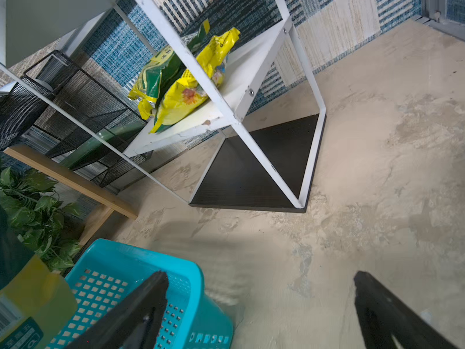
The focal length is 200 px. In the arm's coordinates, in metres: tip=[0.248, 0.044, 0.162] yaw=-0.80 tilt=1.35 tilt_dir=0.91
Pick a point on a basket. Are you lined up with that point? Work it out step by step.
Basket: pixel (113, 267)
Going straight down, the gripper lands at: (347, 344)
Offset right in the image ≈ -0.342 m
Offset up in the image ≈ 0.113 m
Image right, in the arm's axes = (cos(yaw), sin(yaw)) = (cos(-0.80), sin(-0.80)) = (0.697, -0.717)
Image up, in the arm's axes = (-sin(yaw), cos(yaw)) = (0.717, 0.697)
Move = offset right × image right + offset up × image up = -0.342 × (0.697, -0.717) + 0.113 × (0.717, 0.697) = (-0.157, 0.324) m
Target = tip + move = (0.248, 0.044) + (-0.157, 0.324) = (0.091, 0.368) m
Distance to move = √((-0.157)² + 0.324²) = 0.360 m
Lined up (within 0.02 m)? 0.360 ≥ 0.02, so no
